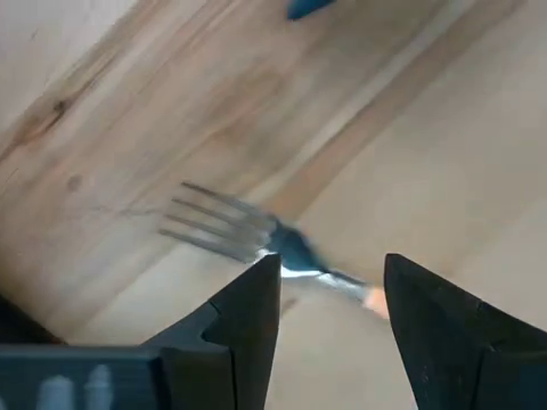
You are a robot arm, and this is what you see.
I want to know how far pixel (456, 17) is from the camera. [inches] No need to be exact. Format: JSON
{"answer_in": 6}
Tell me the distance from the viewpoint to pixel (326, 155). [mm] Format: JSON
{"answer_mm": 153}
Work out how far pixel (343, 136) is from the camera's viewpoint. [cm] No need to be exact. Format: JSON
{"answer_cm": 15}
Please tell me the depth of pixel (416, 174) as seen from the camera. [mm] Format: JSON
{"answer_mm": 157}
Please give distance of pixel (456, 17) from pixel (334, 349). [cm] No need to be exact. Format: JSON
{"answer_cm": 15}
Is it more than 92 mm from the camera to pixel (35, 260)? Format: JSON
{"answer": true}
